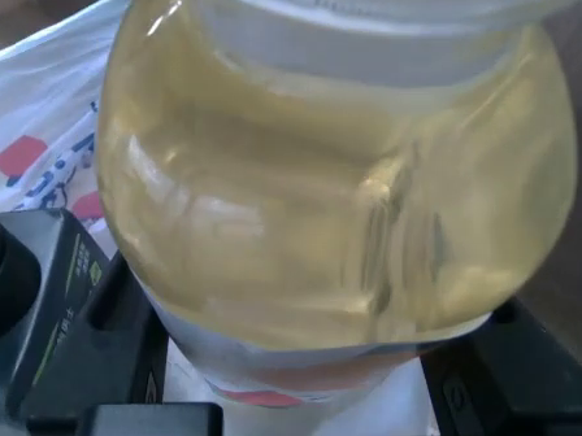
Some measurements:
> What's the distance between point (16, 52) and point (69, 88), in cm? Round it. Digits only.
3
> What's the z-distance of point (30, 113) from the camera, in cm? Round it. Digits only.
19
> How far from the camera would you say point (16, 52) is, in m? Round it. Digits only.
0.18
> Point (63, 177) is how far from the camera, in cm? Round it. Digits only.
21
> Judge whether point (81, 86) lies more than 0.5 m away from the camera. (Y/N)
N.
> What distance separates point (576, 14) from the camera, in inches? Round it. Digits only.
10
